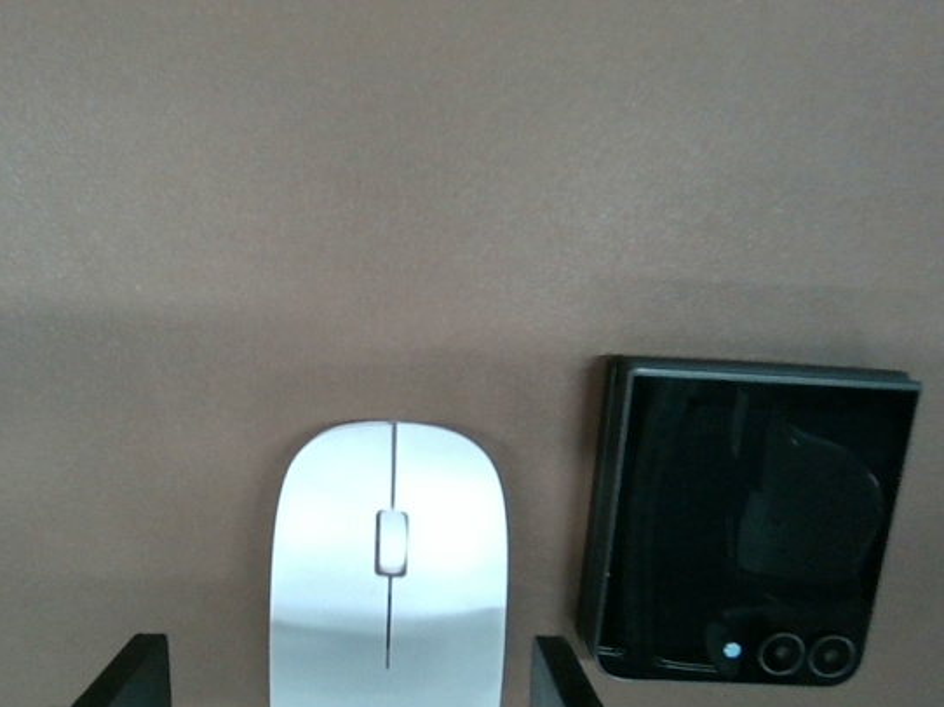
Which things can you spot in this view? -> A computer mouse, a folded phone with camera lenses, and two dark gripper tips.
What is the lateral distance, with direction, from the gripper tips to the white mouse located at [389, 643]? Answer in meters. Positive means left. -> -0.010
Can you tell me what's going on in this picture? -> A pale computer mouse and a dark, square folded phone rest on a plain brownish surface, with dark gripper tips showing at the bottom edge.
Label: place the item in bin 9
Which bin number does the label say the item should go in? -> Bin 9
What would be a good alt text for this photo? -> A computer mouse beside a folded black phone on a brown surface.
